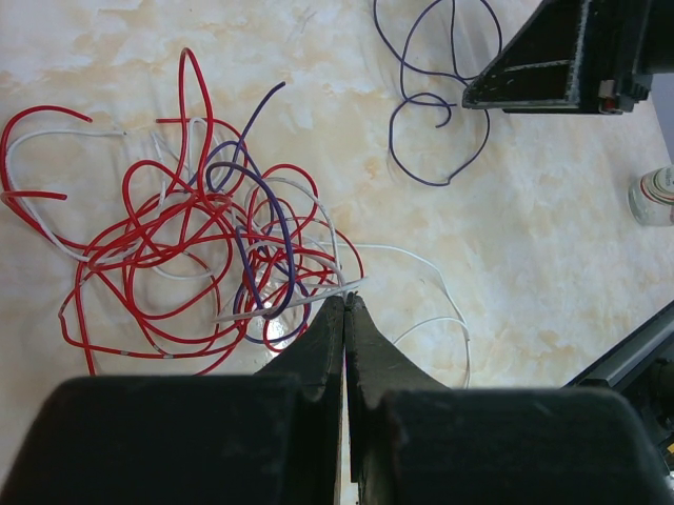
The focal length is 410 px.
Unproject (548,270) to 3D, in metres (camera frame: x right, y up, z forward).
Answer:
(0.182, -0.016, 0.362)

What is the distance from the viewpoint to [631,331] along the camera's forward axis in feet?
1.38

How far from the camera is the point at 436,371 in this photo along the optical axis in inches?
10.82

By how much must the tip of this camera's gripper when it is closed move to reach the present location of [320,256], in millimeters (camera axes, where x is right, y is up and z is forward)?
(-13, 18, 76)

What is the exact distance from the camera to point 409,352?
0.27m

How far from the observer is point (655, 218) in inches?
17.92

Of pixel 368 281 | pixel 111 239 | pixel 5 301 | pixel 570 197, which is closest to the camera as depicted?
pixel 5 301

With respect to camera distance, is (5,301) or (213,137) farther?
(213,137)

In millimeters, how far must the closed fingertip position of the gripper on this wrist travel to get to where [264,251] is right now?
82

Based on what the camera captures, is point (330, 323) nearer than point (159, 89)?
Yes

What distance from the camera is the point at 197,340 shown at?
0.20 metres

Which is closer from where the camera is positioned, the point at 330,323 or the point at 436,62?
the point at 330,323

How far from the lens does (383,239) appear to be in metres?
0.27

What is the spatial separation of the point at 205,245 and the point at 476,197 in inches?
8.49

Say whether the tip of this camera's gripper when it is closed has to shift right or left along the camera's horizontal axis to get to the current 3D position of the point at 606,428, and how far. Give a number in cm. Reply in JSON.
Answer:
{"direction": "right", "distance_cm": 1.9}

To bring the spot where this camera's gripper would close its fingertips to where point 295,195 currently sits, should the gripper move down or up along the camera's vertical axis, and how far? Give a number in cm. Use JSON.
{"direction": "up", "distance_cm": 5.3}

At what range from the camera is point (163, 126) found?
20.7cm

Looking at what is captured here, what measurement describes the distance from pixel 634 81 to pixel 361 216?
0.584ft

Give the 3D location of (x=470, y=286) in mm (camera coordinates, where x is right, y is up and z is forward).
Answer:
(95, -25, 305)

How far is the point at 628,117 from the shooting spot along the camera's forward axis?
19.92 inches

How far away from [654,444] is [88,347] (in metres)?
0.48

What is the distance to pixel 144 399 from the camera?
33 mm

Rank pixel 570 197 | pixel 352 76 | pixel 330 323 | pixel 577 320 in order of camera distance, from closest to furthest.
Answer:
pixel 330 323 < pixel 352 76 < pixel 577 320 < pixel 570 197

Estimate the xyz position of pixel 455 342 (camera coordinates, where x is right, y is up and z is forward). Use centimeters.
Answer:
(7.9, -6.3, 28.8)

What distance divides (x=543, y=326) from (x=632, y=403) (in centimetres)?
13.3

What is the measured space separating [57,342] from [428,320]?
207 millimetres
